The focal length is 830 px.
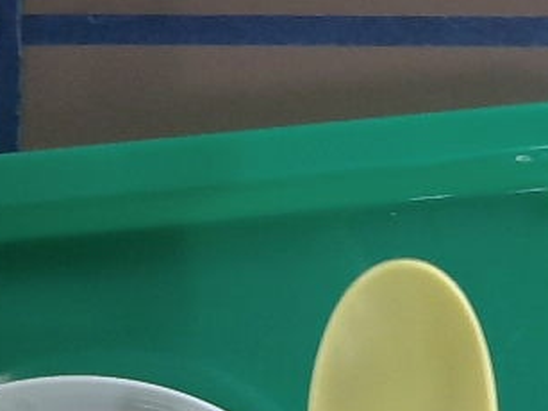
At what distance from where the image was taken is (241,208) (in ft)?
0.849

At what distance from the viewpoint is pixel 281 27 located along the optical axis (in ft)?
0.871

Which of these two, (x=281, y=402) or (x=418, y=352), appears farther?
(x=281, y=402)

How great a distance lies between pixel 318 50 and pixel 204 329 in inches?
3.76

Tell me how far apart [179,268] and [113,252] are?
0.069ft

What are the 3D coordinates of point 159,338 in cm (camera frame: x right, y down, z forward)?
(-3.6, 4.2, 26.4)

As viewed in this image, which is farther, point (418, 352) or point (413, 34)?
point (413, 34)

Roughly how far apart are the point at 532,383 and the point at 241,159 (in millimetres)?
118

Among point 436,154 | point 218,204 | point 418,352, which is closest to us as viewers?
point 418,352

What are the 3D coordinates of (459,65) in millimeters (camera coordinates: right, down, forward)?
(60, -45, 263)

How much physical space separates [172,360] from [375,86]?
0.353 ft

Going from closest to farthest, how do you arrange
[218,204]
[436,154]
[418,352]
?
1. [418,352]
2. [436,154]
3. [218,204]

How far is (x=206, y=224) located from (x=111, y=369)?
54 millimetres

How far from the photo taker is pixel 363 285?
0.517ft

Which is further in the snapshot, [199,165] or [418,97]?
[418,97]

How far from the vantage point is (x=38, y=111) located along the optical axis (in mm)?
268

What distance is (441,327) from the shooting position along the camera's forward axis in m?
0.152

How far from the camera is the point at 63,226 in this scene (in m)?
0.262

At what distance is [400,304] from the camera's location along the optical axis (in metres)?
0.155

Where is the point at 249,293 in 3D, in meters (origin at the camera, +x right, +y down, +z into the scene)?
(-0.008, 0.028, 0.263)

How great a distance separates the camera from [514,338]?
261 millimetres

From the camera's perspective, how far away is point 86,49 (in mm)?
268
